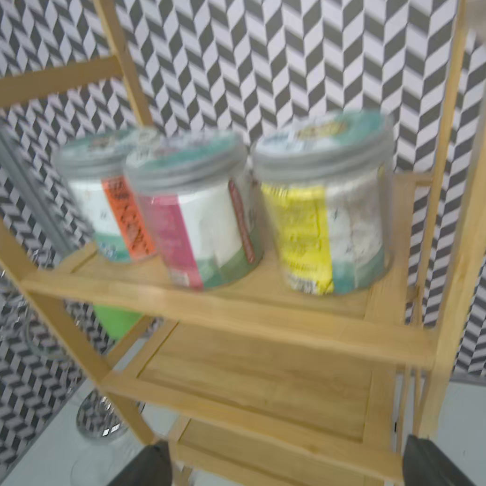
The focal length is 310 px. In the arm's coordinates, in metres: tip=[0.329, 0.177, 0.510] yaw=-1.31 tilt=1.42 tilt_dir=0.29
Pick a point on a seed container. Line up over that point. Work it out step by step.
Seed container: at (324, 208)
Going straight down, the gripper lands: below the image
Error right in the image ~ 0.034 m
Error up in the image ~ 0.109 m
Image right, in the arm's axes = (cos(yaw), sin(yaw)) = (cos(-1.31), sin(-1.31)) = (0.258, -0.966)
Image up, in the arm's axes = (-sin(yaw), cos(yaw)) = (0.966, 0.258)
Move = error right * image right + error up * image up = 0.034 * (0.258, -0.966) + 0.109 * (0.966, 0.258) = (0.114, -0.005) m
Goal = tip + move = (0.329, 0.177) + (0.114, -0.005) = (0.443, 0.172) m
Distance to move = sqrt(0.114**2 + (-0.005)**2) = 0.114 m
Lined up before the move (within 0.02 m)? 0.114 >= 0.02, so no
